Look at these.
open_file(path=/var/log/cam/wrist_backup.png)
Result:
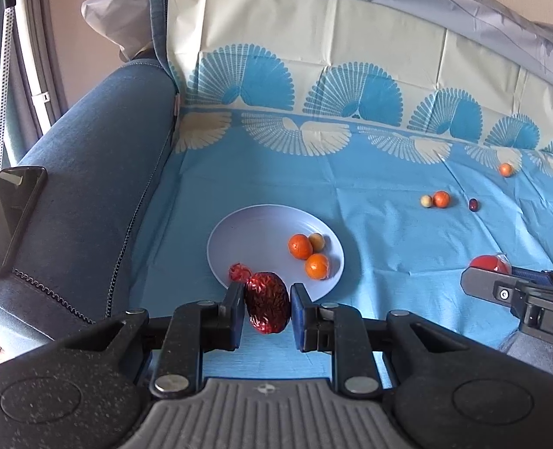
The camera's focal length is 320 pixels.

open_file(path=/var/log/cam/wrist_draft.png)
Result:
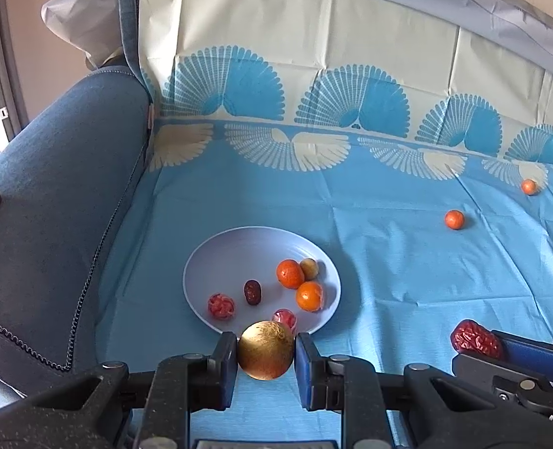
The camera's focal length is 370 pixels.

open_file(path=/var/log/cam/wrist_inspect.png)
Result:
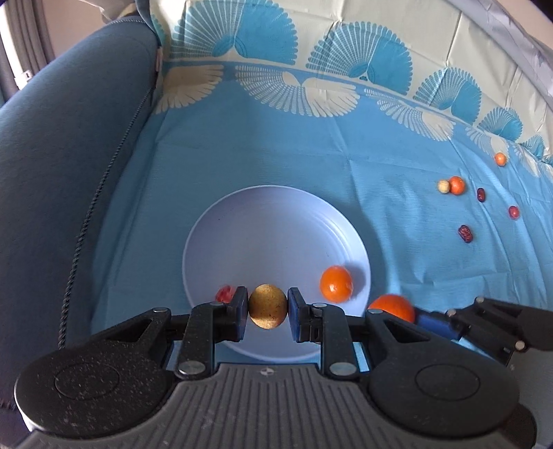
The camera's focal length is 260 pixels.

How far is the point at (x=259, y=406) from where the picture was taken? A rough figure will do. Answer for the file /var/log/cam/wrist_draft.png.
336 millimeters
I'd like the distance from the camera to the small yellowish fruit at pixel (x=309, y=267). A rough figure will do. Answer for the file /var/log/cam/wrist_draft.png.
469 millimeters
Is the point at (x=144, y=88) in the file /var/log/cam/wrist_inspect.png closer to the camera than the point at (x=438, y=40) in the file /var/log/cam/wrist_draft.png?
yes
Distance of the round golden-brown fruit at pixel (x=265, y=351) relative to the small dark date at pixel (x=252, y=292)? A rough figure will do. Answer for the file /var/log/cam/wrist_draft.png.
303 millimeters
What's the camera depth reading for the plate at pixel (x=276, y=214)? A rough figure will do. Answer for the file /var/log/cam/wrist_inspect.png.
298 millimeters
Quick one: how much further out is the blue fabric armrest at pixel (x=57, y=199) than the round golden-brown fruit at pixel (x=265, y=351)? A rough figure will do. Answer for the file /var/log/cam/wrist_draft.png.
235 millimeters
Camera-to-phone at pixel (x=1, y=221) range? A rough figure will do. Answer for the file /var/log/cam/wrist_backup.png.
241 millimeters
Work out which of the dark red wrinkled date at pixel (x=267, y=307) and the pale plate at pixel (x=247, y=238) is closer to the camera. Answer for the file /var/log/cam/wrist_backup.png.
the dark red wrinkled date
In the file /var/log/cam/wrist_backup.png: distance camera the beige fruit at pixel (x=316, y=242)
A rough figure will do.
479 millimeters
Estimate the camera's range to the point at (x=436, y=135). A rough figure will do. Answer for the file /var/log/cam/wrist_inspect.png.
473 millimeters
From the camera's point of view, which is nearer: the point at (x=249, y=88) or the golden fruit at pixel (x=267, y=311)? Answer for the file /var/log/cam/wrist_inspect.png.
the golden fruit at pixel (x=267, y=311)
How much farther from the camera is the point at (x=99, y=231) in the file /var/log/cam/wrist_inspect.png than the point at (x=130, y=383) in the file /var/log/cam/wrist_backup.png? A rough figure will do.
195 millimeters
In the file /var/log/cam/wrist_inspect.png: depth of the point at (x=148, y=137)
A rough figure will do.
353 millimeters
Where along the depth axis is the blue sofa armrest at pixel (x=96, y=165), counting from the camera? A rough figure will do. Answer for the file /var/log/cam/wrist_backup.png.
378 millimeters
